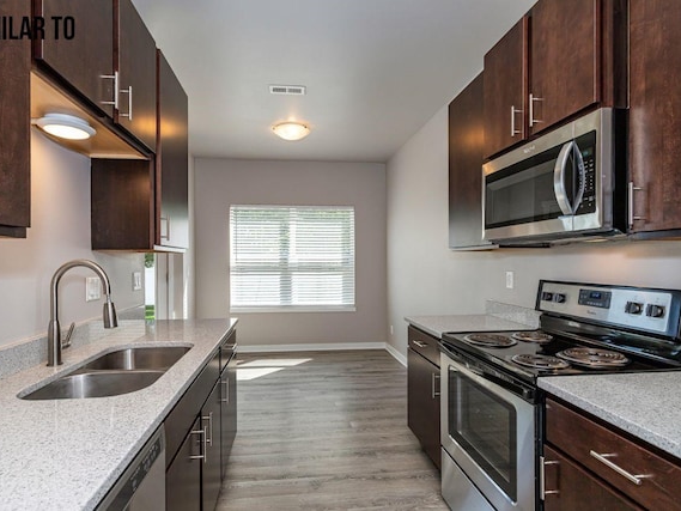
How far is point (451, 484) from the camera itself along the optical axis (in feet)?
6.96

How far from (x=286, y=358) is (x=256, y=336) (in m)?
0.61

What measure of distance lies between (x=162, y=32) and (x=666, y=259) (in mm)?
2812

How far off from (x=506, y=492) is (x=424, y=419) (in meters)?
0.99

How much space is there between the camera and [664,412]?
3.61 ft

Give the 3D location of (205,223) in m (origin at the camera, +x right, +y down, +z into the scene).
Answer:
(-1.81, -0.43, 5.51)

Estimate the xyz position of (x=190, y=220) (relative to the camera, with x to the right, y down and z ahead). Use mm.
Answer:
(-1951, -453, 5352)

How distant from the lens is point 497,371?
166 centimetres

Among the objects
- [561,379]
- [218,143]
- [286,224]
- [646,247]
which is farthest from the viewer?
[286,224]

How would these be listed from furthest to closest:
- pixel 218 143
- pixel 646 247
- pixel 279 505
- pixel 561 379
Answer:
1. pixel 218 143
2. pixel 279 505
3. pixel 646 247
4. pixel 561 379

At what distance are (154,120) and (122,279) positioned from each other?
1.09 metres

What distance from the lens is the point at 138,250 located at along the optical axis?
7.32ft

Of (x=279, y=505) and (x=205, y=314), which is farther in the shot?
(x=205, y=314)

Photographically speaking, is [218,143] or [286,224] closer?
[218,143]

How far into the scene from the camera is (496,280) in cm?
299

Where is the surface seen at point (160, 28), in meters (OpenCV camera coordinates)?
(-1.05, -1.33, 2.40)

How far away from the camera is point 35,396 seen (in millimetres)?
1370

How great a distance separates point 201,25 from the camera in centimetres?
240

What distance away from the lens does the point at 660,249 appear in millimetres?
1690

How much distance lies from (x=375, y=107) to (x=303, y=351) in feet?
11.0

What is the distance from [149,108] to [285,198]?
149 inches

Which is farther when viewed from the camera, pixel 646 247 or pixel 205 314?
pixel 205 314

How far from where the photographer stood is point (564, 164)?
158 cm
